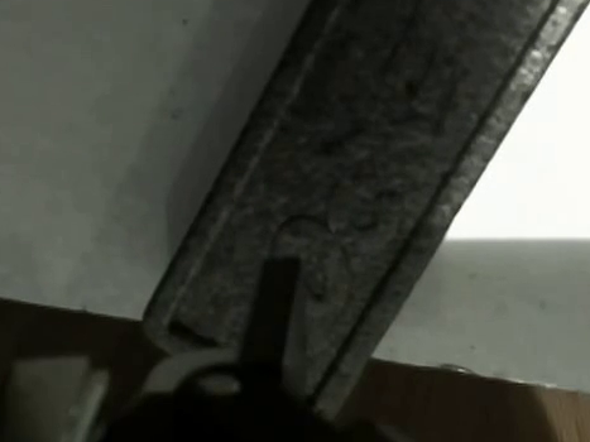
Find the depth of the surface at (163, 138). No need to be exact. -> 0.24m
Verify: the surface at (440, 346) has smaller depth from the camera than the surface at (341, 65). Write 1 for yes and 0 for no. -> 0
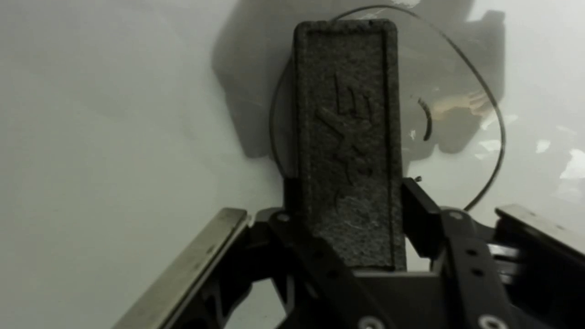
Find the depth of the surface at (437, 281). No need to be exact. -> 0.09m
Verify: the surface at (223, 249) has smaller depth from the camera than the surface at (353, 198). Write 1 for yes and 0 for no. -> 1
